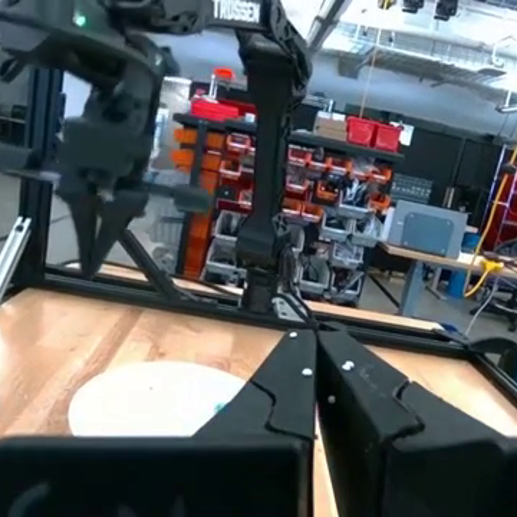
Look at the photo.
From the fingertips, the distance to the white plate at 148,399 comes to 0.376 m.
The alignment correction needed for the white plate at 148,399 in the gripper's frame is 0.127 m left and 0.225 m down.
